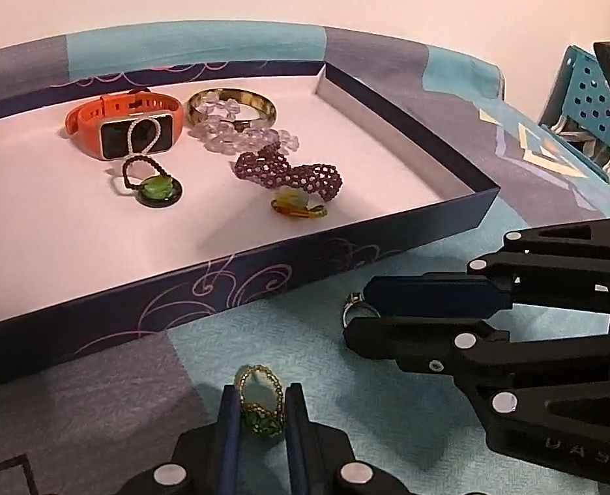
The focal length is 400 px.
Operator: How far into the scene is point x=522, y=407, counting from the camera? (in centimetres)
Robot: Roughly 8.8 centimetres
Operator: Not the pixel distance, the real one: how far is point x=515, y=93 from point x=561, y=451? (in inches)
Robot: Roughly 30.8 inches
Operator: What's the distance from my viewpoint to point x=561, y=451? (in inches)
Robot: Roughly 3.0 inches
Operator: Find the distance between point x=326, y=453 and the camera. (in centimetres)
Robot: Roughly 8.5 centimetres
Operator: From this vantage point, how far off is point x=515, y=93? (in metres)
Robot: Roughly 0.673 metres
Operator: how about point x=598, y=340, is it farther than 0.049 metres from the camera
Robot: Yes
